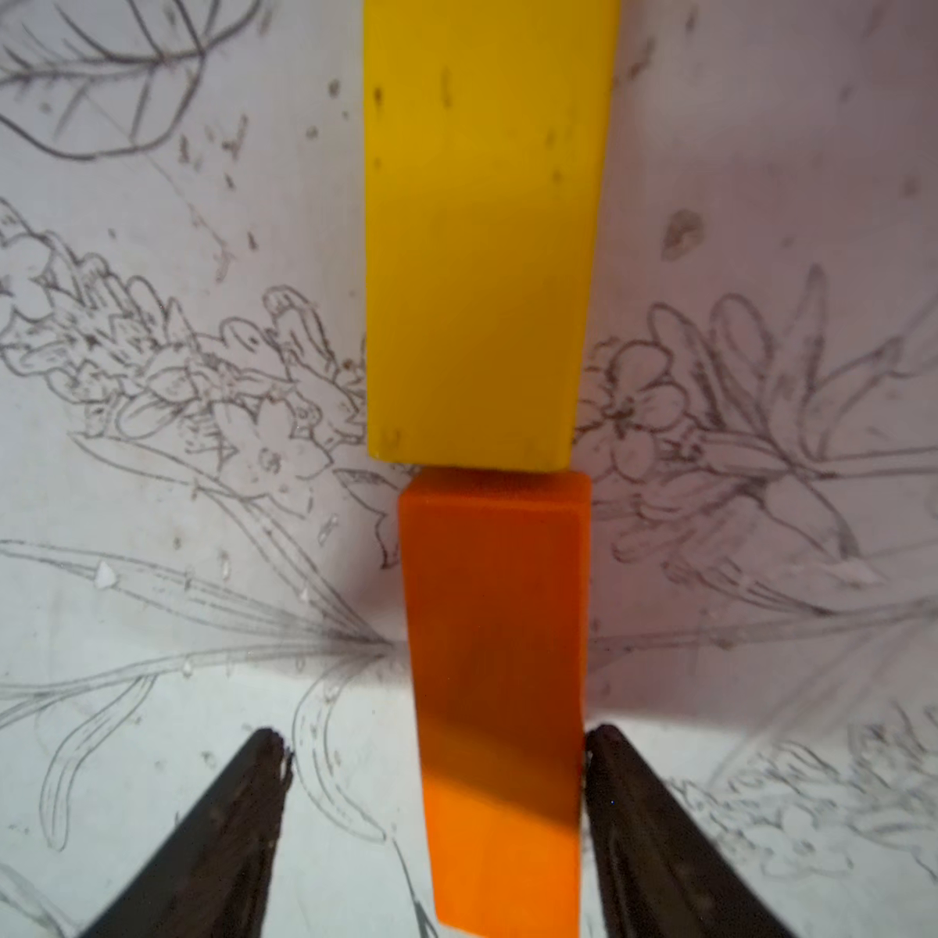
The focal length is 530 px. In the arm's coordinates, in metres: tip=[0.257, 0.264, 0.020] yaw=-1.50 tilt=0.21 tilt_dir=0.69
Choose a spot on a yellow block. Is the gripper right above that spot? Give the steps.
Yellow block: pixel (485, 76)
Spot straight below the gripper: (439, 762)
Error right in the picture ≈ 0.005 m
Error up in the picture ≈ 0.098 m
Picture right, in the arm's axes = (cos(yaw), sin(yaw)) = (cos(-1.50), sin(-1.50)) = (0.071, -0.997)
Picture up, in the arm's axes = (-sin(yaw), cos(yaw)) = (0.997, 0.071)
Move = error right * picture right + error up * picture up = 0.005 * (0.071, -0.997) + 0.098 * (0.997, 0.071) = (0.098, 0.002) m
Goal = tip + move = (0.257, 0.264) + (0.098, 0.002) = (0.355, 0.266) m
Length of the move = sqrt(0.098^2 + 0.002^2) = 0.098 m
Lined up (within 0.02 m)? 0.098 >= 0.02, so no
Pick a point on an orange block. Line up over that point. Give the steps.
Orange block: pixel (491, 529)
Spot straight below the gripper: (439, 762)
Error right in the picture ≈ 0.007 m
Error up in the picture ≈ 0.046 m
Picture right, in the arm's axes = (cos(yaw), sin(yaw)) = (cos(-1.50), sin(-1.50)) = (0.071, -0.997)
Picture up, in the arm's axes = (-sin(yaw), cos(yaw)) = (0.997, 0.071)
Move = error right * picture right + error up * picture up = 0.007 * (0.071, -0.997) + 0.046 * (0.997, 0.071) = (0.046, -0.004) m
Goal = tip + move = (0.257, 0.264) + (0.046, -0.004) = (0.303, 0.260) m
Length of the move = sqrt(0.046^2 + (-0.004)^2) = 0.046 m
Already lined up (within 0.02 m)? 0.046 >= 0.02, so no
